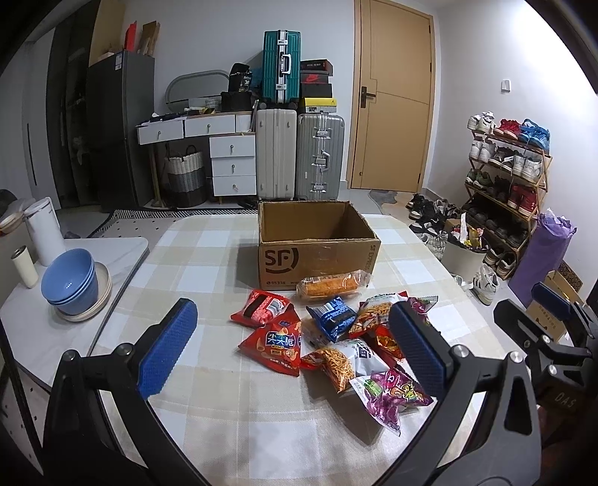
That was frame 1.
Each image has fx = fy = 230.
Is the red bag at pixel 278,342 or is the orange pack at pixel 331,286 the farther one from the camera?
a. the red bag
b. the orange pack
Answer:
b. the orange pack
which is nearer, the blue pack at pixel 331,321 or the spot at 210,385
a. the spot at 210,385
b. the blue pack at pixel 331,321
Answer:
a. the spot at 210,385
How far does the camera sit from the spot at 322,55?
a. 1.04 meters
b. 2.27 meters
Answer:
b. 2.27 meters
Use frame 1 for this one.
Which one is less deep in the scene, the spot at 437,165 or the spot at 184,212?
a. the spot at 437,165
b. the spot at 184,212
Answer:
b. the spot at 184,212
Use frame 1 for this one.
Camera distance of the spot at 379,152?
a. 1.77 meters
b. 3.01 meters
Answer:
b. 3.01 meters
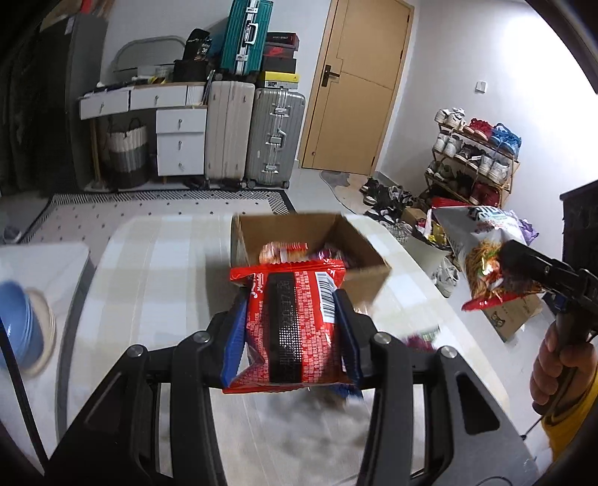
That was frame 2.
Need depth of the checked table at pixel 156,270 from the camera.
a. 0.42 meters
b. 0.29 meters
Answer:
a. 0.42 meters
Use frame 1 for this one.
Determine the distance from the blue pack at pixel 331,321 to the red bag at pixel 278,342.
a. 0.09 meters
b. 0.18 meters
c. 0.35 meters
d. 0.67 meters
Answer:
a. 0.09 meters
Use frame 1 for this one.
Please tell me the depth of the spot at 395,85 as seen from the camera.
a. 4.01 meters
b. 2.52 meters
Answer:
b. 2.52 meters
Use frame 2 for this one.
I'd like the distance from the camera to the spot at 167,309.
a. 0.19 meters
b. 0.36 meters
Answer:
b. 0.36 meters
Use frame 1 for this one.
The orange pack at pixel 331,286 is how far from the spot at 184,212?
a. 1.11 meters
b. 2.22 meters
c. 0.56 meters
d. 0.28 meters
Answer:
b. 2.22 meters
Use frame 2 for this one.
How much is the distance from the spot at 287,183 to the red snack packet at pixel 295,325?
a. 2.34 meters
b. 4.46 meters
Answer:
a. 2.34 meters
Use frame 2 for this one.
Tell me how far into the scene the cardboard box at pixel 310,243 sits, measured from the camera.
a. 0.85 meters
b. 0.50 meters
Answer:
b. 0.50 meters
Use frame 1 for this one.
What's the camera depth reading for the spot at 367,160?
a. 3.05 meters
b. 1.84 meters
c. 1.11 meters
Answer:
a. 3.05 meters
